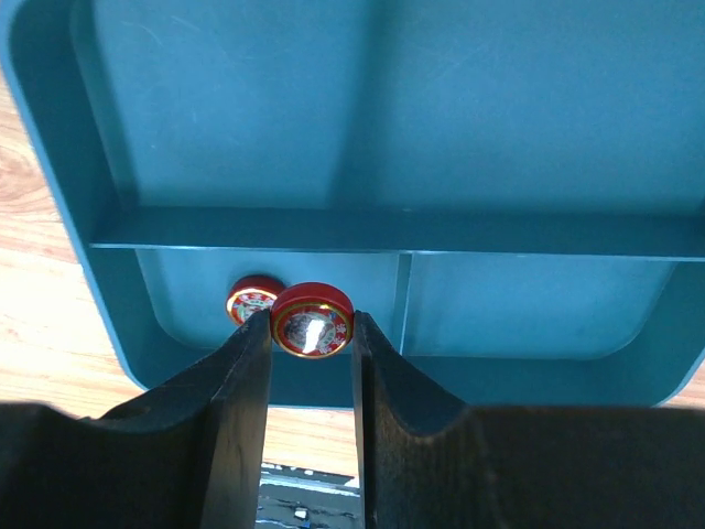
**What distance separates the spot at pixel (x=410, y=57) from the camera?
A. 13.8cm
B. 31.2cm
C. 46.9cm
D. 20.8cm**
A. 13.8cm

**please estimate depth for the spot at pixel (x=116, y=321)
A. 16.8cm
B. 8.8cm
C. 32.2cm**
A. 16.8cm

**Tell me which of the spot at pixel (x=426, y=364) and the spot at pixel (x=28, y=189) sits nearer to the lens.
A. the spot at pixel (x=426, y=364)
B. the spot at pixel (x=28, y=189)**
B. the spot at pixel (x=28, y=189)

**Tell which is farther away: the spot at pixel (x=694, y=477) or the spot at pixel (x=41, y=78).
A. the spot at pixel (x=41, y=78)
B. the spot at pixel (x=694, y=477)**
A. the spot at pixel (x=41, y=78)

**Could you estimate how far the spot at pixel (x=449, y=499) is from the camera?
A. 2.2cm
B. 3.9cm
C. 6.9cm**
B. 3.9cm

